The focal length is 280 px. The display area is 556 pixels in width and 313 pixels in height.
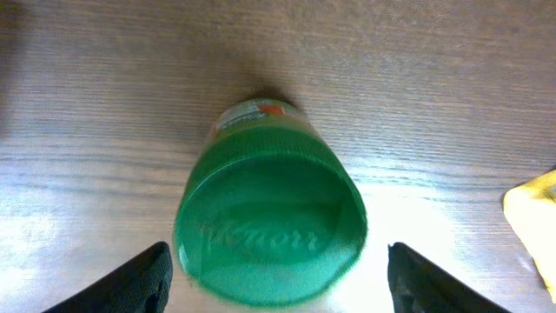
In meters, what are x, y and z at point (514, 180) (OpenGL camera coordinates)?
(0.170, -0.018, -0.198)

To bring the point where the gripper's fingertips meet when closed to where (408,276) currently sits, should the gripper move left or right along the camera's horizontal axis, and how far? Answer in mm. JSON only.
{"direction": "right", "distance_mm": 37}

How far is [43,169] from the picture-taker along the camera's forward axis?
0.165m

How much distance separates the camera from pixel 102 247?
189 millimetres

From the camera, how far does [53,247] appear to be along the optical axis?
18.6cm

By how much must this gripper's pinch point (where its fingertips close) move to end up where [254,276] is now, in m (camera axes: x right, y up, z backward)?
(-0.007, -0.008, -0.006)

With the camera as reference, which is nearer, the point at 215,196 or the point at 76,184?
the point at 215,196

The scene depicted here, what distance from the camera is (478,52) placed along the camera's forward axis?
0.163 meters

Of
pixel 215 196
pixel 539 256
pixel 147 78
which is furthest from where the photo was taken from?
pixel 539 256

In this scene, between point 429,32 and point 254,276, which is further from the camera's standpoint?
point 429,32

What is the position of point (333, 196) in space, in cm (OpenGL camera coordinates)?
(1.9, -1.3, -9.2)

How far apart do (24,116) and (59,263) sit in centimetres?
10.3

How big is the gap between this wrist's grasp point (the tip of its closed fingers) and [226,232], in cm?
1.9

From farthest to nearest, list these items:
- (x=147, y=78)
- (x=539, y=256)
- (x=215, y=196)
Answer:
(x=539, y=256) → (x=147, y=78) → (x=215, y=196)

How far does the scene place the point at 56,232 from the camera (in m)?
0.182

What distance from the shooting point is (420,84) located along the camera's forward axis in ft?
0.548

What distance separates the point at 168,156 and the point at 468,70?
187mm

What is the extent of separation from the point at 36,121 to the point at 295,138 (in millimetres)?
152

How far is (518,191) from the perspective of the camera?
201mm

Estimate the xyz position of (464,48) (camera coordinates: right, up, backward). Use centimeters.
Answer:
(10.9, 6.2, -16.1)

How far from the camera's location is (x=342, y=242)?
0.098 metres

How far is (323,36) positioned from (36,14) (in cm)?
14.4

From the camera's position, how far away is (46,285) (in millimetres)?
197

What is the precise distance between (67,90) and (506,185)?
11.33 inches

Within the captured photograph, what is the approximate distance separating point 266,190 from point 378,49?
0.115 m

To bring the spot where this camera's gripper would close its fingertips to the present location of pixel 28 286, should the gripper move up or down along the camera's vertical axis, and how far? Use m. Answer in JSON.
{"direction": "down", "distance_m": 0.056}
